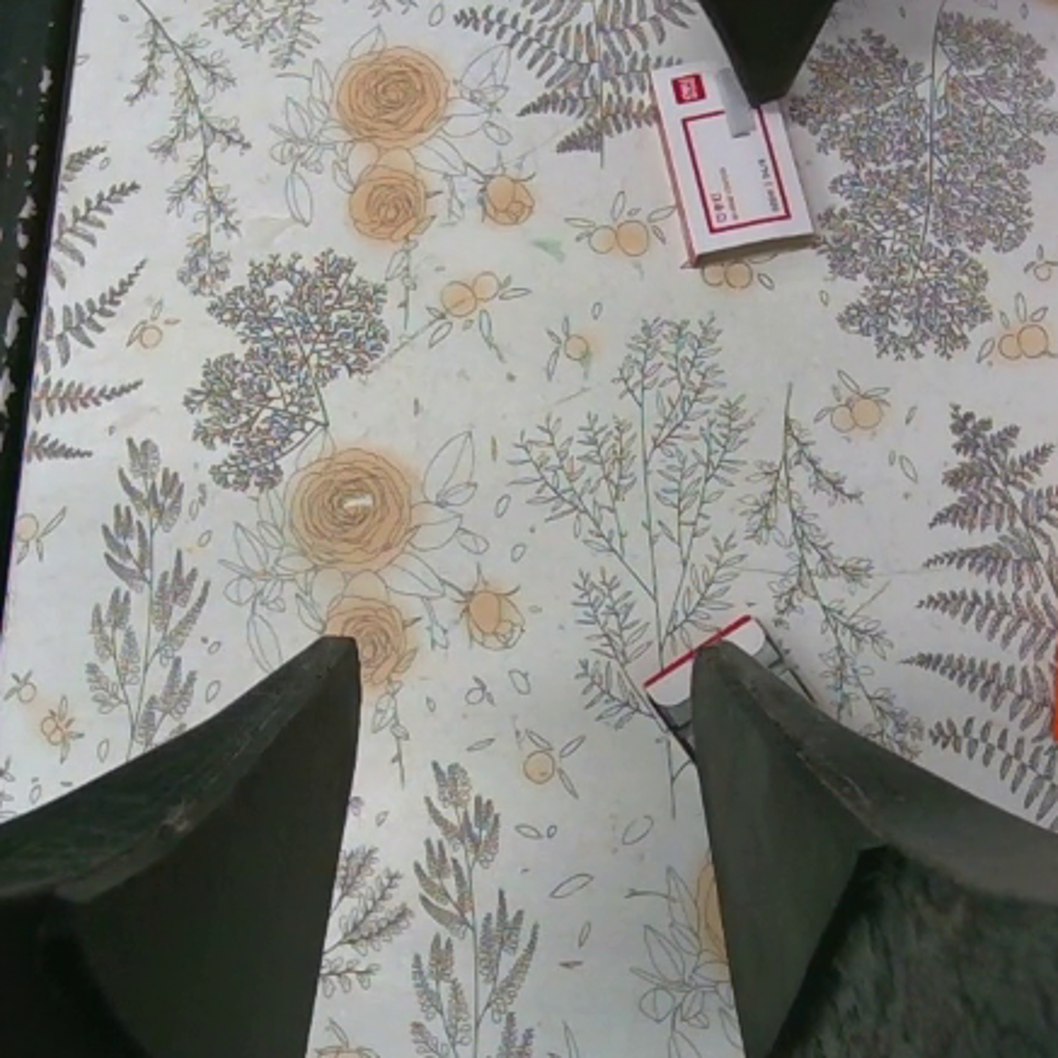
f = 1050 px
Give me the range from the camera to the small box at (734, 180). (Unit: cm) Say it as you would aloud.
thirty-four centimetres
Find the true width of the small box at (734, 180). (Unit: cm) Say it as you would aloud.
four centimetres
